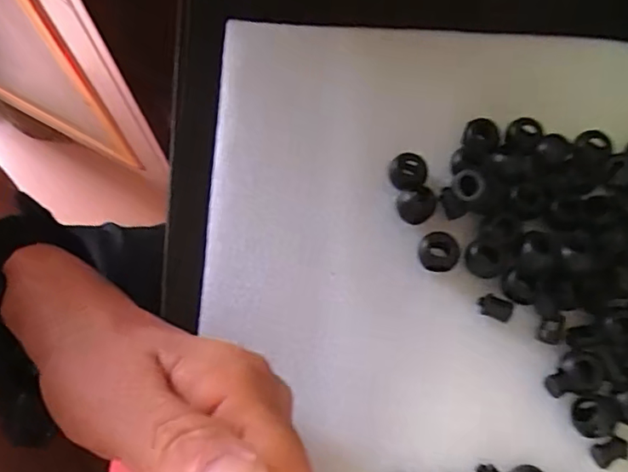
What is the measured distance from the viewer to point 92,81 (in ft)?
2.190

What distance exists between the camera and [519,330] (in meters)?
0.238

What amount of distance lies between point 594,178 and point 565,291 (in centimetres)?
5.6

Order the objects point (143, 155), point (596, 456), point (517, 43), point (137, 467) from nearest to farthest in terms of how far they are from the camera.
point (137, 467), point (596, 456), point (517, 43), point (143, 155)

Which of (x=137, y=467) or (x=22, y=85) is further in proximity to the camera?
(x=22, y=85)

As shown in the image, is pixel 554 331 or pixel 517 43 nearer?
pixel 554 331

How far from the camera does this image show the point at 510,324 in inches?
9.38

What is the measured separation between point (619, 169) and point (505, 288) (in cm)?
7.8

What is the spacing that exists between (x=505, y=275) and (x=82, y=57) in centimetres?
55.0

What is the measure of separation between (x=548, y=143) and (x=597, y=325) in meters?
0.083

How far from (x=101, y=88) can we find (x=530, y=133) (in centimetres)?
55.8

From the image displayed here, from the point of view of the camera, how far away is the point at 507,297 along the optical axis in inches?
9.43

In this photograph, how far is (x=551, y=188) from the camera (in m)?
0.250

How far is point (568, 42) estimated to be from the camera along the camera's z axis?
0.285 metres

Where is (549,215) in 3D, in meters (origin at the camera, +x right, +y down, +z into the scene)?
(0.105, -0.009, 0.248)

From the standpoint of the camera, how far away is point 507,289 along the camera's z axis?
0.240m

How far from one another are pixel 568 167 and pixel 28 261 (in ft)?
0.768

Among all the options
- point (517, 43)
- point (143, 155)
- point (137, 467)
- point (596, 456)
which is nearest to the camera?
point (137, 467)

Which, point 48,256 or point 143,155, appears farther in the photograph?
point 143,155

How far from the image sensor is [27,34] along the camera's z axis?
0.635 m

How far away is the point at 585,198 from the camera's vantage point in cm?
24.7

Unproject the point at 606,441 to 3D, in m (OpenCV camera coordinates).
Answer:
(0.118, 0.083, 0.223)

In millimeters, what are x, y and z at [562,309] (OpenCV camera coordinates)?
(106, 31, 237)
